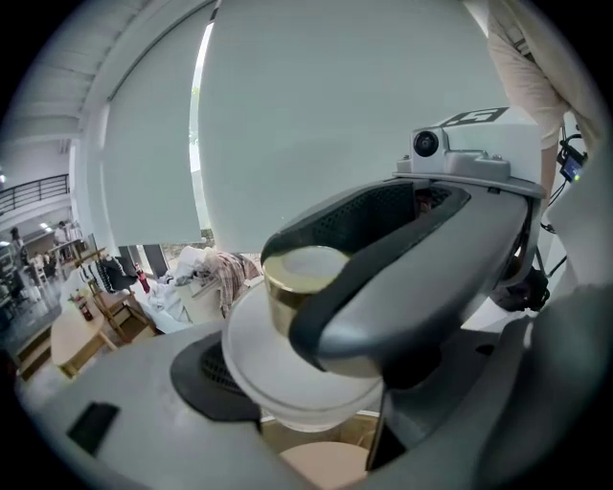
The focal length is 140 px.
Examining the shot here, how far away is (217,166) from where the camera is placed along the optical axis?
51.5 cm

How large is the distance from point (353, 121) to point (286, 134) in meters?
0.24

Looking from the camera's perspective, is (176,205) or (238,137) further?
(176,205)

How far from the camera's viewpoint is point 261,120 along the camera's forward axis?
1.440 feet

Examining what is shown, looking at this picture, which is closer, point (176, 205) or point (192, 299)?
point (192, 299)

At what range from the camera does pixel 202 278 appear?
50.5 centimetres

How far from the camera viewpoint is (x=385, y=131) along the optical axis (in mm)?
400

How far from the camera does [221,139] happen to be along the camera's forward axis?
47.7 centimetres

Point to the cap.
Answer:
[294, 277]

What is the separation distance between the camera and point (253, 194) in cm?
53.3

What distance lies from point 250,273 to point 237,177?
40.6 centimetres

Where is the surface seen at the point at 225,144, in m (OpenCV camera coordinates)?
(-0.336, -0.403, 0.484)

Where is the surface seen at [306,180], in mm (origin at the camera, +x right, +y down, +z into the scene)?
(-4, -221, 490)

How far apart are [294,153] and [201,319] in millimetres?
738

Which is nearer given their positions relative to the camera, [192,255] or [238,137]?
[238,137]

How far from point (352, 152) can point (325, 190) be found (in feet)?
0.55

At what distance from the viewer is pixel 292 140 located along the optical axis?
1.488 feet

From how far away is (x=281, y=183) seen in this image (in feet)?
1.66
